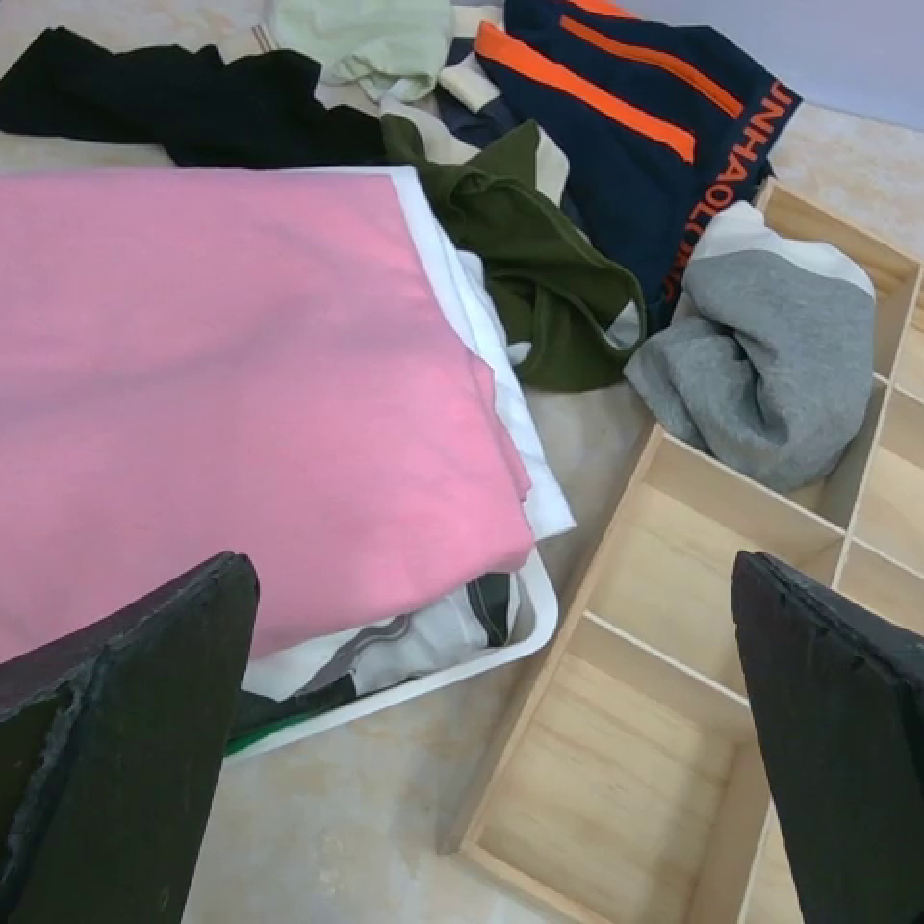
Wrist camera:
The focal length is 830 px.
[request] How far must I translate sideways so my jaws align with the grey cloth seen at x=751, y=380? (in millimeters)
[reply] It comes to 133 mm right.
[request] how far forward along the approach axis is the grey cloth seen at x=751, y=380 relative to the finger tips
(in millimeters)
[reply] Close to 224 mm.
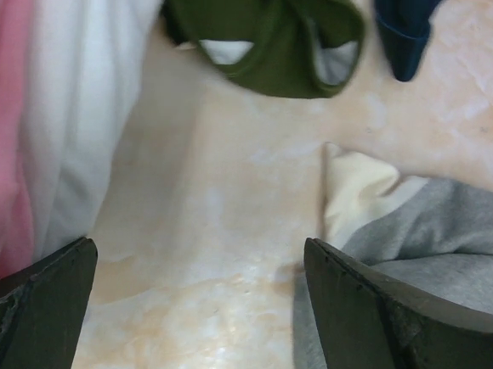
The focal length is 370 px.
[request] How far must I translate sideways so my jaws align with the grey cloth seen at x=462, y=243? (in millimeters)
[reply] It comes to 173 mm right.
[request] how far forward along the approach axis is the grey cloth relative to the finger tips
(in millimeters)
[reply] Close to 51 mm.
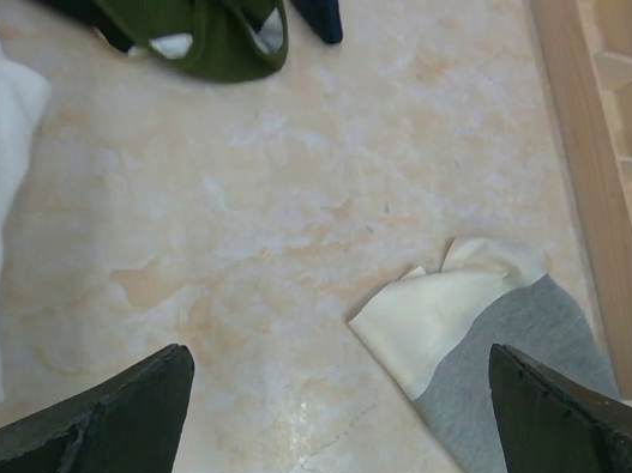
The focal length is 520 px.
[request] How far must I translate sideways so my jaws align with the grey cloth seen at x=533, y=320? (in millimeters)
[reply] It comes to 168 mm right.
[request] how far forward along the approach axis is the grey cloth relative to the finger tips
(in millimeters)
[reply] Close to 185 mm.
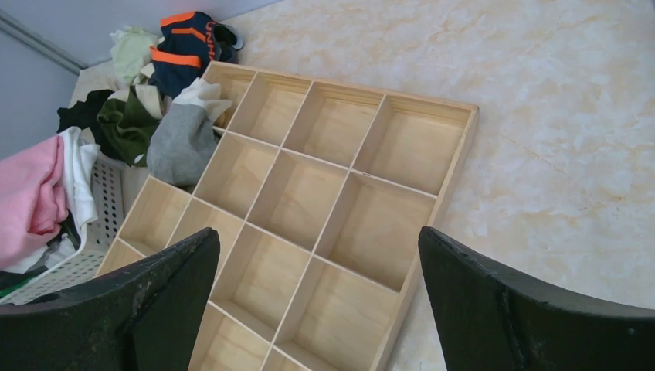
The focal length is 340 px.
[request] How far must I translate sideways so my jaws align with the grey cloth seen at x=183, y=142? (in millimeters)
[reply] It comes to 205 mm left.
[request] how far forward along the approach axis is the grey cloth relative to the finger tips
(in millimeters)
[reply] Close to 282 mm.
